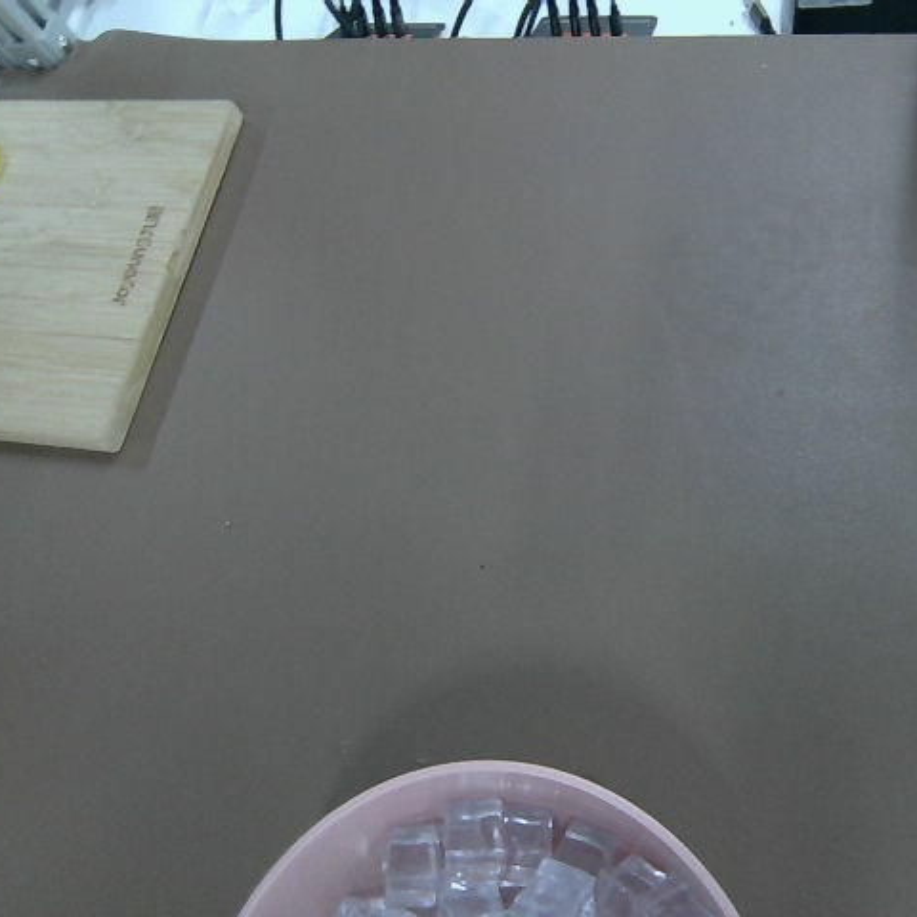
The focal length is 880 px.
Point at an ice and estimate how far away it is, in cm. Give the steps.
Location: (413, 854)
Opposite edges: (383, 866), (440, 866)
Apparent span = 440 - 383 = 57 px
Actual span ≈ 2.3 cm
Depth = focal length * actual span / apparent span = 880 * 2.3 / 57 = 35.5 cm
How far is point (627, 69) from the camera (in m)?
0.541
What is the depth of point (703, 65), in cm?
53.1
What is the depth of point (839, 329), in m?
0.454
